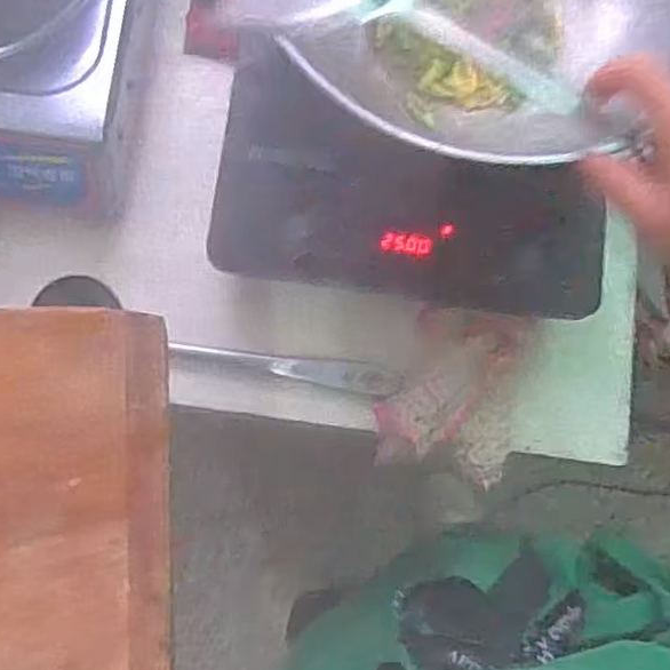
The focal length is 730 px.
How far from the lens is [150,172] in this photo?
2.234 ft

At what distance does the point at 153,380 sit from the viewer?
0.314 meters

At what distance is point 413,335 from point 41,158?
13.26 inches

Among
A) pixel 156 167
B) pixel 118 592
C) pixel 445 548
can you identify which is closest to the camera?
pixel 118 592

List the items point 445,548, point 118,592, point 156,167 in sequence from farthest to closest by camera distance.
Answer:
point 156,167 > point 445,548 > point 118,592

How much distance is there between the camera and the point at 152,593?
295 millimetres

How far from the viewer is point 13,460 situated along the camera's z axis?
29.3 centimetres

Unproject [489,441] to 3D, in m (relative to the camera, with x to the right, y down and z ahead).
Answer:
(0.130, 0.090, 0.614)

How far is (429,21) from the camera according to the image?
359 mm

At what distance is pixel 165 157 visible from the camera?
69.0cm

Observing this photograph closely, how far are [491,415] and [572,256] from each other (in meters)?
0.146

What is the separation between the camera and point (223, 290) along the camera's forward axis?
63.6 centimetres

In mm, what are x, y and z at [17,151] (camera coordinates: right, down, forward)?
(-255, -147, 575)

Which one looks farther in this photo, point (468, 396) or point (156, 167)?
point (156, 167)

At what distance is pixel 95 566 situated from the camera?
0.954 ft

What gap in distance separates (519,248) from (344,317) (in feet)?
0.504

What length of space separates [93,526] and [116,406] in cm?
5.0

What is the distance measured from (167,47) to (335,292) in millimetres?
279

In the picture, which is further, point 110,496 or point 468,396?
point 468,396

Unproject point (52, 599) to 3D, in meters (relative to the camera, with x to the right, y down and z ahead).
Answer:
(-0.113, 0.106, 0.285)

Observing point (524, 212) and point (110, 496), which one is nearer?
point (110, 496)

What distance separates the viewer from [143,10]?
626 mm

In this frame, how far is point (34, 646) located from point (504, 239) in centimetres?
45.2
